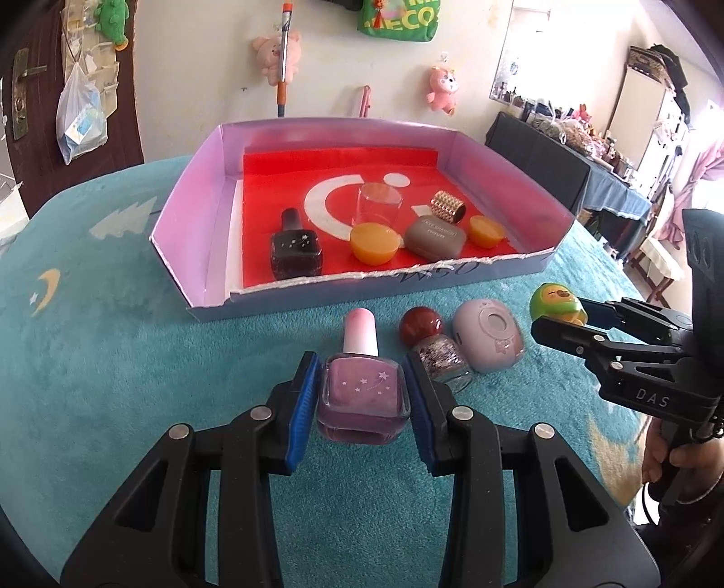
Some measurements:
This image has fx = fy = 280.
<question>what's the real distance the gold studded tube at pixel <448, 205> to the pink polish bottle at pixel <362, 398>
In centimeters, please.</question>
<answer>about 21.1 centimeters</answer>
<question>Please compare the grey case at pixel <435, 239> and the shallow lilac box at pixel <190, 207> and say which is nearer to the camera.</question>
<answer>the shallow lilac box</answer>
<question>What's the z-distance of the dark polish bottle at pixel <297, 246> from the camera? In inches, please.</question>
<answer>about 7.0 inches</answer>
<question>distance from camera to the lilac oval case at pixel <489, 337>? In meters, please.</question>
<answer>about 0.150 meters</answer>
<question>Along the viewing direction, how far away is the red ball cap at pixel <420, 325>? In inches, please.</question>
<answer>about 6.0 inches</answer>
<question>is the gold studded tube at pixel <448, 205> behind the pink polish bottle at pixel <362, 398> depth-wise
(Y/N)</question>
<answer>Y</answer>
